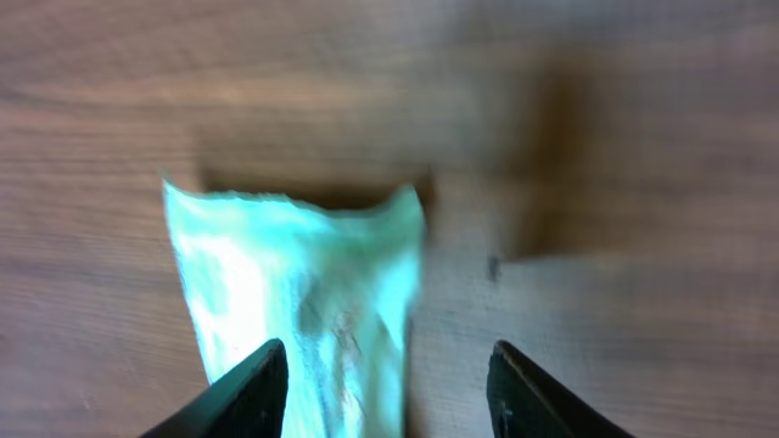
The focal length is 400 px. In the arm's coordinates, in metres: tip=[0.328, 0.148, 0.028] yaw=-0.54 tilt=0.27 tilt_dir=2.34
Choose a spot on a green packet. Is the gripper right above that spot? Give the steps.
Green packet: at (298, 271)
Where the gripper would land: (414, 289)
Error right in the image ~ -0.036 m
Error up in the image ~ 0.004 m
Image right, in the arm's axes = (cos(yaw), sin(yaw)) = (cos(-0.54), sin(-0.54)) = (0.858, -0.514)
Image up, in the arm's axes = (-sin(yaw), cos(yaw)) = (0.514, 0.858)
Move = error right * image right + error up * image up = -0.036 * (0.858, -0.514) + 0.004 * (0.514, 0.858) = (-0.029, 0.022) m
Goal = tip + move = (0.328, 0.148) + (-0.029, 0.022) = (0.299, 0.170) m
Distance to move = sqrt((-0.029)**2 + 0.022**2) = 0.036 m
Lined up (within 0.02 m)? 0.036 >= 0.02, so no
